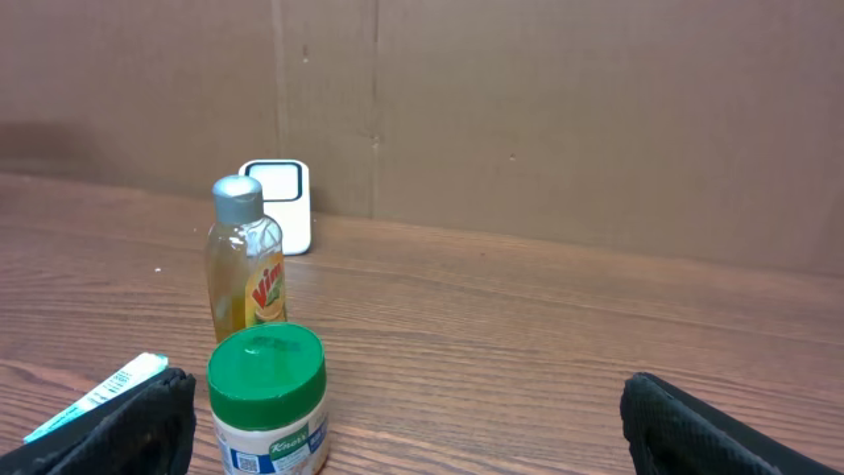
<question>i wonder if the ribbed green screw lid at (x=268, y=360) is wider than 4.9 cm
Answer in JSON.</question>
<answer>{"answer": true}</answer>
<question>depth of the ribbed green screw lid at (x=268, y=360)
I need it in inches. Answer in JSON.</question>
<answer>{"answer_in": 9.7}</answer>
